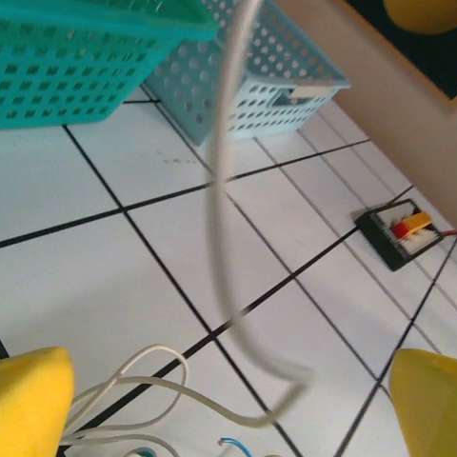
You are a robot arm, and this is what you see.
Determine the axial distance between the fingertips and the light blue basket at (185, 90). It's 27.0 centimeters.
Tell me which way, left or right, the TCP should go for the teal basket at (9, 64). From what I can see, left.
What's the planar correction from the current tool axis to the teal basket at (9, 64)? The alignment correction needed for the teal basket at (9, 64) in the tool frame is 10.6 centimeters left and 6.4 centimeters up.
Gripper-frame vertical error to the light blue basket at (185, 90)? For the arm to point straight at the light blue basket at (185, 90), its up/down shift in the gripper frame is 3.7 centimeters up.
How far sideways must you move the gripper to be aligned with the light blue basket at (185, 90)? Roughly 3.7 centimeters left for the light blue basket at (185, 90).
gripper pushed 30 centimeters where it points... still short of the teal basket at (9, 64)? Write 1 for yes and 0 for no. 0
